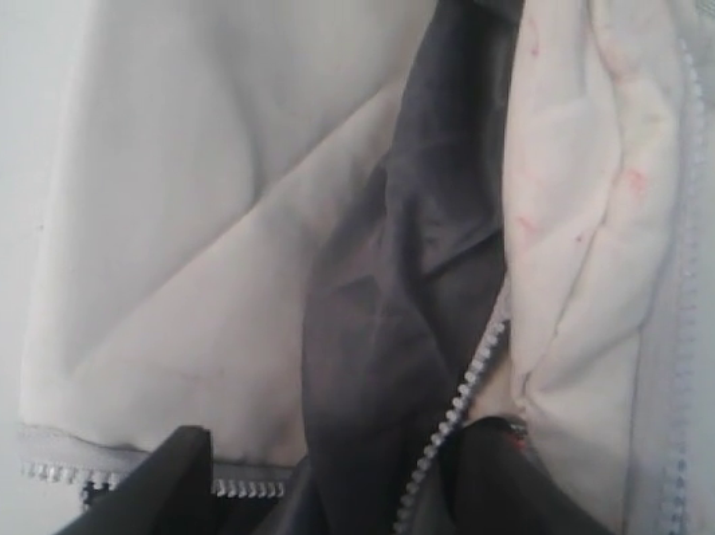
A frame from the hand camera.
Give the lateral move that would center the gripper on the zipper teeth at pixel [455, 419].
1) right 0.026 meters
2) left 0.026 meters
1)

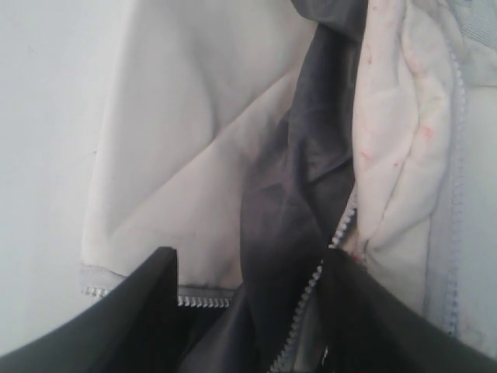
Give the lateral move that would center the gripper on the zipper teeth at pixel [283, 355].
right 0.013 meters

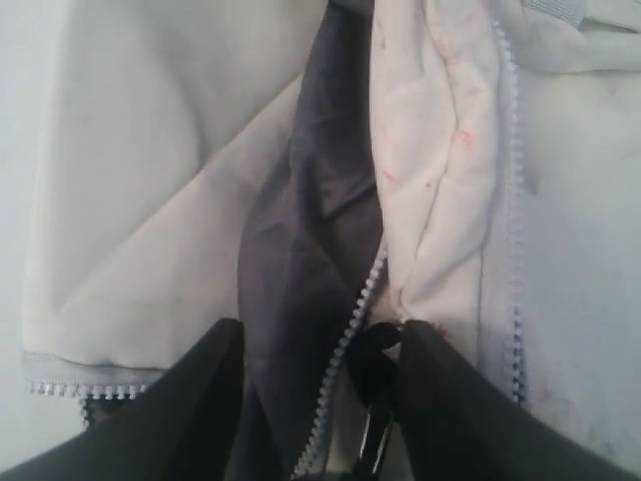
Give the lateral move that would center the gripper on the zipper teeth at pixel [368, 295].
right 0.013 meters

